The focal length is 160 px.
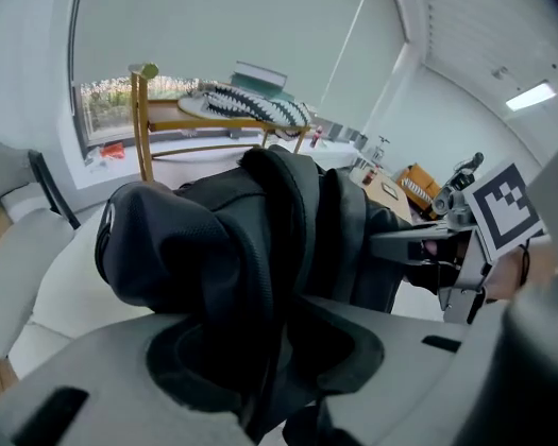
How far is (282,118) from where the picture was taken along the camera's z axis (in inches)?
18.06

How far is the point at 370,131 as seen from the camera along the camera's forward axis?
6.633ft

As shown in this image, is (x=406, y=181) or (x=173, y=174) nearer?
(x=173, y=174)

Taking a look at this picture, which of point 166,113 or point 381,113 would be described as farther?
point 381,113

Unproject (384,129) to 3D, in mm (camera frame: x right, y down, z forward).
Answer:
(1519, -1312, 1893)

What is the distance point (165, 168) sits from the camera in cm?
51.7

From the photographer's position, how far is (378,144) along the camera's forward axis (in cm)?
201.1

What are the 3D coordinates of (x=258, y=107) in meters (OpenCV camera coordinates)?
(-0.053, -0.339, 0.406)

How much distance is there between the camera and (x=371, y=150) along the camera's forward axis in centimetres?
210.3

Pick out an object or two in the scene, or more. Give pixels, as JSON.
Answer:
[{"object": "backpack", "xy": [239, 234]}]

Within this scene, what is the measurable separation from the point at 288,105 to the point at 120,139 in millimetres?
883

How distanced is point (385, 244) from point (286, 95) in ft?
1.949

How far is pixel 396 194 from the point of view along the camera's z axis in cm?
103.2

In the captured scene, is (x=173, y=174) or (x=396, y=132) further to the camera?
(x=396, y=132)

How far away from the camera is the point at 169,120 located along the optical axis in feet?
0.983

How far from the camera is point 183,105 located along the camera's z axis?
0.370m

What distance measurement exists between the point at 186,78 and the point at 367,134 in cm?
239.7

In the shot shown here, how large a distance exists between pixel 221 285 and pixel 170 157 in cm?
74.3
